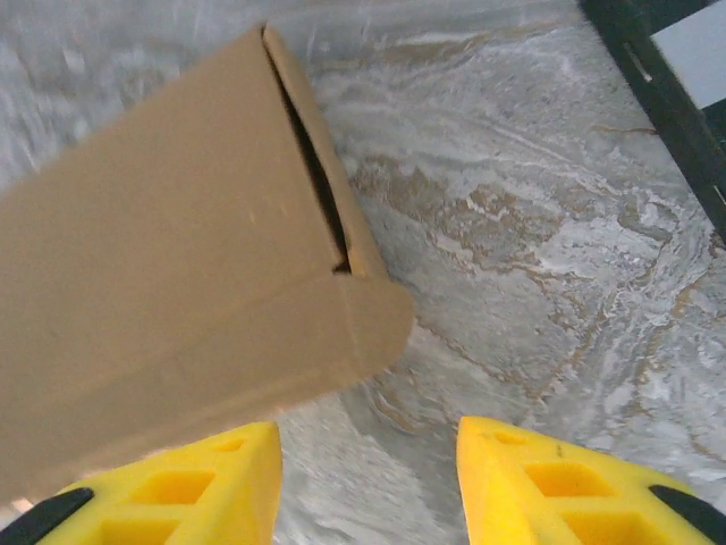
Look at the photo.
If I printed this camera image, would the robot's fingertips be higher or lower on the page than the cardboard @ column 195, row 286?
Lower.
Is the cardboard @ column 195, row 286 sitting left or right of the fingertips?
Left.
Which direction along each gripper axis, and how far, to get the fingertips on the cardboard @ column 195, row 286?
Left by 89 mm, down by 33 mm, forward by 137 mm.
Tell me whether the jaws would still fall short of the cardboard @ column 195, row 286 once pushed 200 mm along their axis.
No.
